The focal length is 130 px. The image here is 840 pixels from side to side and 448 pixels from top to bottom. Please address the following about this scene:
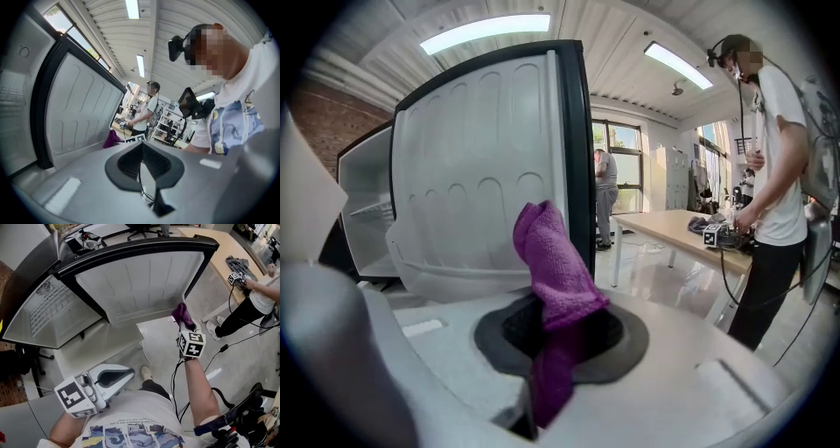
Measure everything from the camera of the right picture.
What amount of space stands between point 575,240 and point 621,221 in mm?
945

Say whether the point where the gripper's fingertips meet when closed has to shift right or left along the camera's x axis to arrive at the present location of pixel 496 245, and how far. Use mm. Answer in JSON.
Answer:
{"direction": "left", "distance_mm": 90}

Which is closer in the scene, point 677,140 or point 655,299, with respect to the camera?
point 655,299

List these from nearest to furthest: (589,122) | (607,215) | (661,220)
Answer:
(589,122) → (661,220) → (607,215)

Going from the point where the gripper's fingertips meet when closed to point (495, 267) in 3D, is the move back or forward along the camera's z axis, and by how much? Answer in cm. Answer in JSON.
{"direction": "forward", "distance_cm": 7.7}

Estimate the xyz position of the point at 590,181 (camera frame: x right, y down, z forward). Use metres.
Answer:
(0.035, -0.050, 0.164)

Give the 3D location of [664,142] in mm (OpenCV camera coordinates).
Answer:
(2333, -1822, 2352)

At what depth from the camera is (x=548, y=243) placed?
0.314ft

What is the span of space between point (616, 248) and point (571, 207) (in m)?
1.083

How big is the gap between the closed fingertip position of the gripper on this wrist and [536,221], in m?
0.055

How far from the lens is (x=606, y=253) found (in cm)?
198.4

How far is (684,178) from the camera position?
7.203ft

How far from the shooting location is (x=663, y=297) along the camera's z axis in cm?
101.5

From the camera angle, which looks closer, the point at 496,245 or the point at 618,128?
the point at 496,245

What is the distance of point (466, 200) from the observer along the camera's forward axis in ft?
0.524

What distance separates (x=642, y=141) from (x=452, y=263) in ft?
11.938

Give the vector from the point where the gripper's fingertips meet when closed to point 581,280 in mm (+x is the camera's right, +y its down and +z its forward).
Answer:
(19, -14, -24)

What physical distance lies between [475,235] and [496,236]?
3.5 cm

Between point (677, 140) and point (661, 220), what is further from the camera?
point (677, 140)

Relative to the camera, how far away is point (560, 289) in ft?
0.262

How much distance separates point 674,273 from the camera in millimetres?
1289

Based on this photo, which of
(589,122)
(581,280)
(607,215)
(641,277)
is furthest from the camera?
(607,215)

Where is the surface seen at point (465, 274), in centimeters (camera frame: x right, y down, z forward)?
(-16.3, 9.0, 18.1)

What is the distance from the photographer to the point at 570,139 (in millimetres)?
151

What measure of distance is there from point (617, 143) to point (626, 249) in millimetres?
2259

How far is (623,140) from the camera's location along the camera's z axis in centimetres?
257.8

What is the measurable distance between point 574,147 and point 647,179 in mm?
3340
